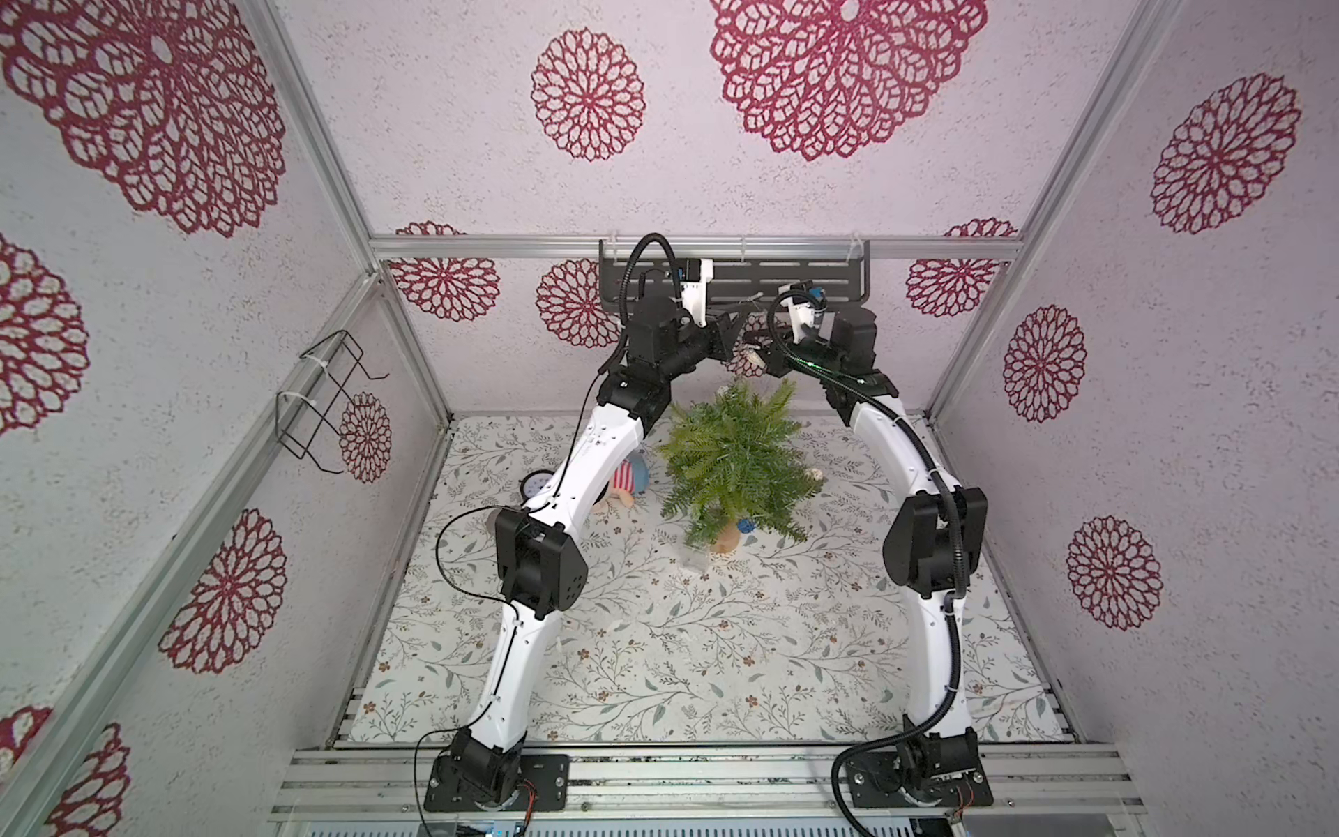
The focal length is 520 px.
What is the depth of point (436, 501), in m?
1.092
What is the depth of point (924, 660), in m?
0.650
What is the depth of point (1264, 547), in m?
0.592
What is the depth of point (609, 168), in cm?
85.7
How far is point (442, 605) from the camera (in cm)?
93.2
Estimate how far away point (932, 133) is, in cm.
82.1
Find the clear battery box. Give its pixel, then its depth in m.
(687, 557), 0.962 m
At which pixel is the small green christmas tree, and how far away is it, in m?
(734, 460), 0.764 m
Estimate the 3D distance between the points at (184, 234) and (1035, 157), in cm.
121.5
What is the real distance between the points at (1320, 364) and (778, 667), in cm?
74.1
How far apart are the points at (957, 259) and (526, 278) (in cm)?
83.0
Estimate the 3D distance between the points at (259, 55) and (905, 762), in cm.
129.6
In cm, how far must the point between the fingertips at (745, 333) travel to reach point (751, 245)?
16.8
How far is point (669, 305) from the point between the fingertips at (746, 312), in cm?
18.7
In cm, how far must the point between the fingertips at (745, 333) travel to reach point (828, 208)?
26.5
